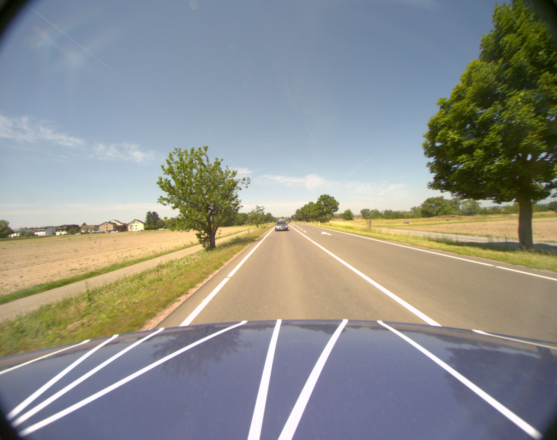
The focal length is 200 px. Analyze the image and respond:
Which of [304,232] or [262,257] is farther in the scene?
[304,232]

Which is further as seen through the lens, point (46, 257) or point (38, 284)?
point (46, 257)

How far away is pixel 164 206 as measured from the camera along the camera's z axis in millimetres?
14403

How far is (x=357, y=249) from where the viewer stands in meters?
10.2

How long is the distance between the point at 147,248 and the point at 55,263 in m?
8.44

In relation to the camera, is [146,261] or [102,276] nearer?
[102,276]

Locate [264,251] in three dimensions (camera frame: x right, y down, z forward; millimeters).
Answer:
(-814, 1594, 10810)

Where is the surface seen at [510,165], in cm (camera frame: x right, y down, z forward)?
(734, -180, 623)

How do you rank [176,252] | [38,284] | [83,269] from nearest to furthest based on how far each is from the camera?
[38,284]
[83,269]
[176,252]

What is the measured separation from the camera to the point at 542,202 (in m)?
6.87

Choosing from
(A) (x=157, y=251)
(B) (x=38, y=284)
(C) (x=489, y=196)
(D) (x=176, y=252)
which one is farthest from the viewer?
(A) (x=157, y=251)

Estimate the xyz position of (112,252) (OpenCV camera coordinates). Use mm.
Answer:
(-20066, 3580, 23420)

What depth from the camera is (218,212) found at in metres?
13.4

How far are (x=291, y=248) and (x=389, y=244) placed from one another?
574cm

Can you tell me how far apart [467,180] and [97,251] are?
3397 cm

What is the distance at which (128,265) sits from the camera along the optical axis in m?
14.2

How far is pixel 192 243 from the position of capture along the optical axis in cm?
2817

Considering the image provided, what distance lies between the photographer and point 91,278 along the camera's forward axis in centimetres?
1124

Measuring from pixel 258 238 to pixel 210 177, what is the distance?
6.98 meters

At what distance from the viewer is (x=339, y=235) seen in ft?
59.5

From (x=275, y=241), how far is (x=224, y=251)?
4.67m

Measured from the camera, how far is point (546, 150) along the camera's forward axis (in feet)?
19.5

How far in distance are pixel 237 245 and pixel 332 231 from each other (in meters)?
15.2
